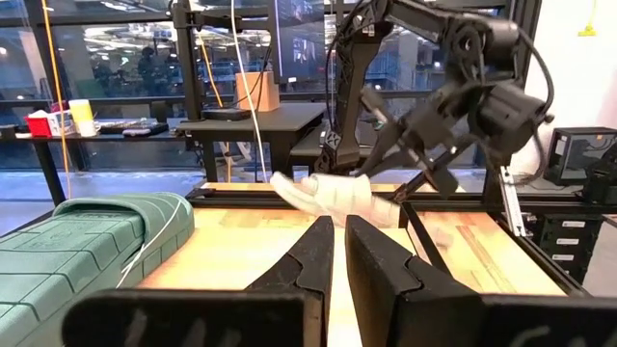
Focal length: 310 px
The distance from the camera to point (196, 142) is 1.21 m.
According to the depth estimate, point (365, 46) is 0.58 m from the camera.
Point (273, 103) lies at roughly 1.45 m from the camera.
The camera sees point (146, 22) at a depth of 3.18 m.
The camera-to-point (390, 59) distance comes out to 3.29 m.
